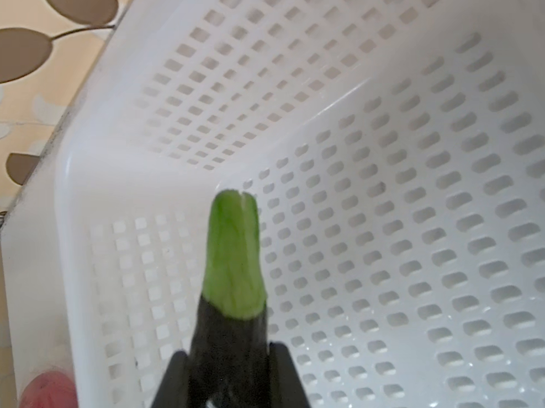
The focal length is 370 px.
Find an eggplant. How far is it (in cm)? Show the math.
Location: (231, 347)
Edge pixels: (191, 344), (267, 343)
Size in the image = √((267 - 191)² + (344 - 343)²) = 76 px
True size ≈ 1.7 cm
Depth = focal length × true size / size in the image = 370 × 1.7 / 76 = 8.3 cm
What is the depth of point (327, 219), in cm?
21.0
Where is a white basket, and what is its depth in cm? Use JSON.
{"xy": [429, 39], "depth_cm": 16.9}
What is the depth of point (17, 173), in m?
0.630
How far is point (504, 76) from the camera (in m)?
0.155
